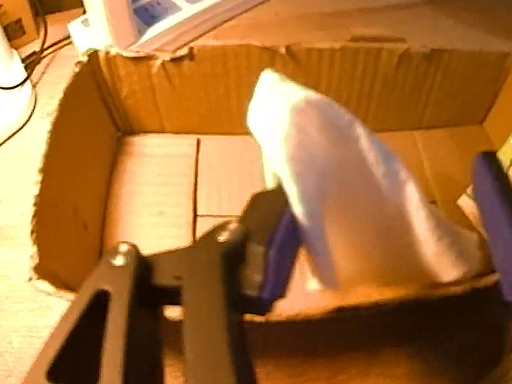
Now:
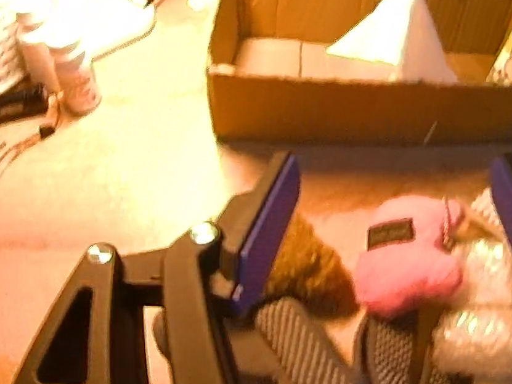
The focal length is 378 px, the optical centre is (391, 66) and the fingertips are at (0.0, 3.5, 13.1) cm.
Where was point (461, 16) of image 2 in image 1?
[431, 85]
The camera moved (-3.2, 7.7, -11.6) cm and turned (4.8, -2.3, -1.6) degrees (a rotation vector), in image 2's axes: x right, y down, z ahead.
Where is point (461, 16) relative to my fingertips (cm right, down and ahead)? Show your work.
In image 1: (431, 85)
Lens distortion: small
Without the rotation = (431, 85) rotated by (-4.8, 2.3, 1.6) degrees = (446, 118)
Parallax in y = 118 - 16 = 102 px
Pixels from centre = 118 - 66 = 52 px
Depth = (focal length * move down - pixels from centre * move ahead) / parallax = (378 * 7.7 - 52 * (-11.6)) / 102 = (2910.6 - (-603.2)) / 102 = 3513.8 / 102 = 34.4 cm
Right of the camera ≈ 6.4 cm
Down from the camera ≈ -4.7 cm
From the fingertips = (right, down, depth) - fingertips = (6.4, -4.7, 34.4) - (0.0, 3.5, 13.1) = (6.4, -8.2, 21.3) cm
Between the fingers? no
